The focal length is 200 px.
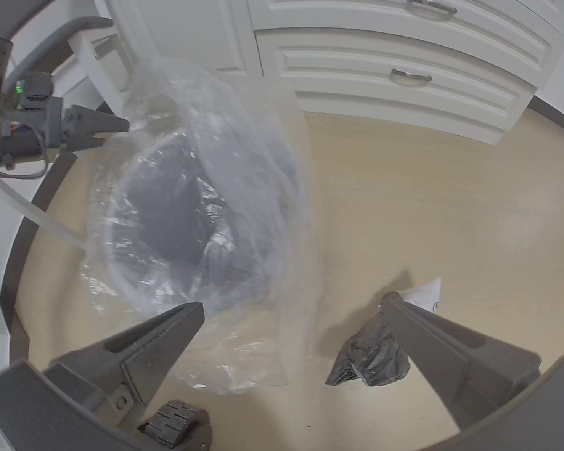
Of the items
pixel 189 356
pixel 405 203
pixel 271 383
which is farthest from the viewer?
pixel 405 203

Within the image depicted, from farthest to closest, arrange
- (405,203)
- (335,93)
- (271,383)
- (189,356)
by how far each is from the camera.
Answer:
(335,93)
(405,203)
(189,356)
(271,383)

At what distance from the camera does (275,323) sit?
33.7 cm

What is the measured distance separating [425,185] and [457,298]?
27.1 cm

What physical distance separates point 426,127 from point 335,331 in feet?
2.059

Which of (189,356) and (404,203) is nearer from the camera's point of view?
(189,356)

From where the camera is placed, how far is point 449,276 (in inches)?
12.61

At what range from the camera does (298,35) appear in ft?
1.119

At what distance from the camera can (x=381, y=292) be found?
33.5 centimetres

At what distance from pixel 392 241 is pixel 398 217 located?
60 millimetres

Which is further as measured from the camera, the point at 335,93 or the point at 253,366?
the point at 335,93

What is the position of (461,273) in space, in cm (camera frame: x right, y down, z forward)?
(37.1, 10.8, 31.7)

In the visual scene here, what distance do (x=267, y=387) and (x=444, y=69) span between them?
2.558ft

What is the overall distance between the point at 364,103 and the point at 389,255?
42.9 cm

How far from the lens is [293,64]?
41.7 cm

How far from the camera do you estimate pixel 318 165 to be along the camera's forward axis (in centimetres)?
47.1

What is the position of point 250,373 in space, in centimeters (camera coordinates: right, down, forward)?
(-5.7, 26.2, 30.8)

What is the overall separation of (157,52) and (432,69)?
79.2 centimetres

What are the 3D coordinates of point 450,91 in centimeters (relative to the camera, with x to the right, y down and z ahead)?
(44.4, -34.3, 34.3)

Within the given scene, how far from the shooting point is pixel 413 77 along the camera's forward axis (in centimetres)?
34.2

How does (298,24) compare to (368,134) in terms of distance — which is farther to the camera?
(368,134)

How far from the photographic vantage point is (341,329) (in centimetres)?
32.1

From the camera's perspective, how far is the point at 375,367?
0.685ft
